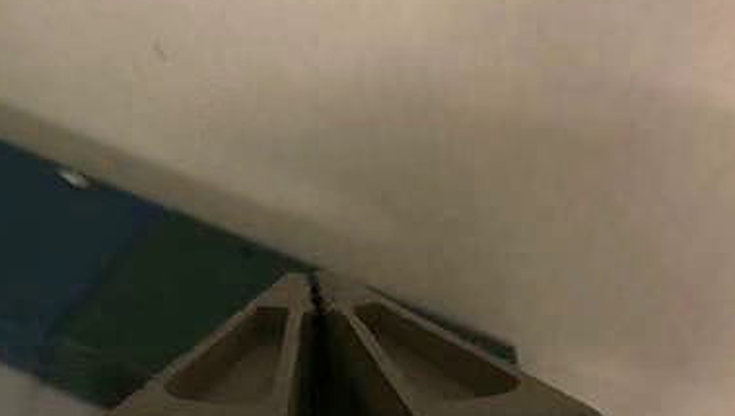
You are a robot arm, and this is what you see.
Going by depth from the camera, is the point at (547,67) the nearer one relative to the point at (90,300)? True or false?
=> false
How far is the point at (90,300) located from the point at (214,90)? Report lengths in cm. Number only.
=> 7.4
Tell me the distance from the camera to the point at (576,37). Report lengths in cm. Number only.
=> 20.5
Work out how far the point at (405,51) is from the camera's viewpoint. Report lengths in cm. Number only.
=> 20.9
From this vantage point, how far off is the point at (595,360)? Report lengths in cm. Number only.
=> 23.3
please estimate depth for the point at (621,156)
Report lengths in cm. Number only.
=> 21.4
